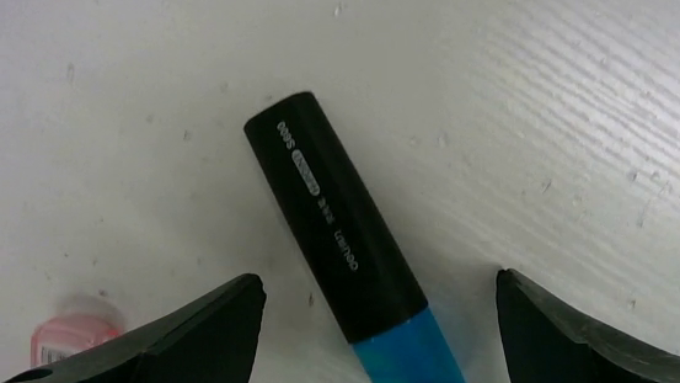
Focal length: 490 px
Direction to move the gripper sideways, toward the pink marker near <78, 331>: left.
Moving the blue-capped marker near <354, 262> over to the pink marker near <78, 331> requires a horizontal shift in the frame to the left.
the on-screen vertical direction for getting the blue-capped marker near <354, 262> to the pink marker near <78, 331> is down
